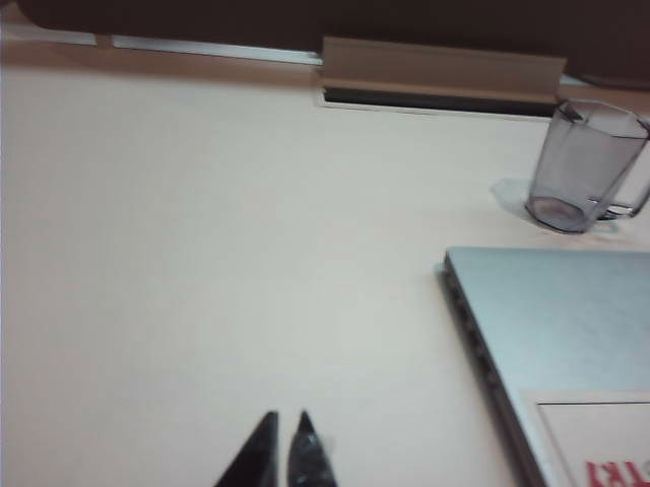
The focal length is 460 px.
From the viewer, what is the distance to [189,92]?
0.592 meters

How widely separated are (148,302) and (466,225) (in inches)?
11.17

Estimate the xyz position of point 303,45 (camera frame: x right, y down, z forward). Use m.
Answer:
(-0.046, -0.303, 0.701)

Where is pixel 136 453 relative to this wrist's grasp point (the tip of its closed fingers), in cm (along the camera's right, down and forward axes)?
(-9.2, 6.9, 14.3)

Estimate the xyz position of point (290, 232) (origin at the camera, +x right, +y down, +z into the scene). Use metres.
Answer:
(-0.037, -0.010, 0.395)

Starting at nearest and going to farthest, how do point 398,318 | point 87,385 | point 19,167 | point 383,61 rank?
1. point 87,385
2. point 398,318
3. point 19,167
4. point 383,61

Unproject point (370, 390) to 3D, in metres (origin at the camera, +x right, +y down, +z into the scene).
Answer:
(0.022, 0.089, 0.283)

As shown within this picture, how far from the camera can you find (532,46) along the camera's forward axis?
732mm

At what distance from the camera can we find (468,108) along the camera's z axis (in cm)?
66.5

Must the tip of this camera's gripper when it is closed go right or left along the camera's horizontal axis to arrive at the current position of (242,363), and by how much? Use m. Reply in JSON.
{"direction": "left", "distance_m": 0.048}

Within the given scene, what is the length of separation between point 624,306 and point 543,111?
0.441m

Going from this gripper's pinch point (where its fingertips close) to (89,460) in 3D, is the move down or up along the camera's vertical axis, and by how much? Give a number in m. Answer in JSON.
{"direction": "down", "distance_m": 0.071}

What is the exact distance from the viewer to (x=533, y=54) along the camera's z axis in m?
0.716

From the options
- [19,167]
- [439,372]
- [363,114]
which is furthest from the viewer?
[363,114]

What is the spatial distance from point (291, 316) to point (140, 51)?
55.9 cm

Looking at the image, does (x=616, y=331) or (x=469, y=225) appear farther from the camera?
(x=469, y=225)

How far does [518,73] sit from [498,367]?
0.587 m

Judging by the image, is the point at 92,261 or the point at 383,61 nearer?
the point at 92,261

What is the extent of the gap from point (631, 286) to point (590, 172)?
0.110 m

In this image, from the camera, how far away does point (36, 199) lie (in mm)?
391

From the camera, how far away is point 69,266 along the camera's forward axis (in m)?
0.335

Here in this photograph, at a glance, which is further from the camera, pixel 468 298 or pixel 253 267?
pixel 253 267

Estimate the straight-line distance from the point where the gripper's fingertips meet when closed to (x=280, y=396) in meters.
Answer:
0.186

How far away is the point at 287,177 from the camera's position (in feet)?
1.523

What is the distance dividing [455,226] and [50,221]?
34.6cm

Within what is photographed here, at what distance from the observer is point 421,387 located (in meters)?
0.289

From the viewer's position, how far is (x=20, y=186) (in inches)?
15.86
